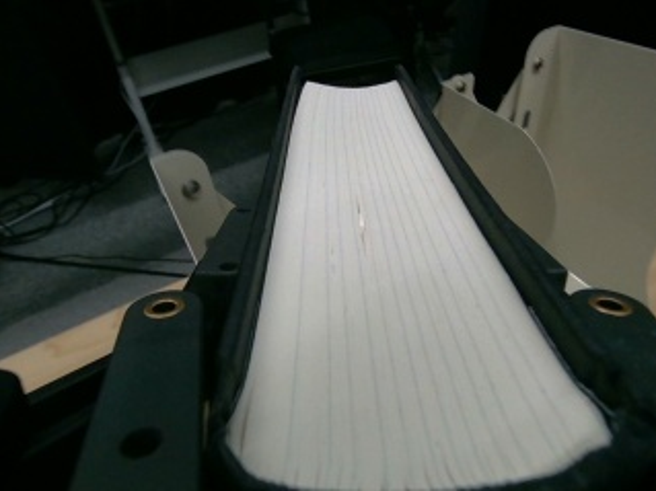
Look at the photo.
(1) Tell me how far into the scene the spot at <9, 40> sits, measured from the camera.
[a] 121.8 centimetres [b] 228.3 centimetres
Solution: a
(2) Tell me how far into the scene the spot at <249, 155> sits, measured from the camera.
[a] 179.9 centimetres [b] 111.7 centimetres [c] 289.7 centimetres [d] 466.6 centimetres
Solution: a
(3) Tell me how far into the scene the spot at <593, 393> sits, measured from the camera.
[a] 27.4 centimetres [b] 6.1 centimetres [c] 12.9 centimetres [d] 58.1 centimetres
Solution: b
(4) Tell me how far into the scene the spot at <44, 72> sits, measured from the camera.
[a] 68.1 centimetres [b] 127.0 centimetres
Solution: b
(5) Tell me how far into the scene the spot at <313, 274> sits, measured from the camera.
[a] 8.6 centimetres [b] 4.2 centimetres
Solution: a
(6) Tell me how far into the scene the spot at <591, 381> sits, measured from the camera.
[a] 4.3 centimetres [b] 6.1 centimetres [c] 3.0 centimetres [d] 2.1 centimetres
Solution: b
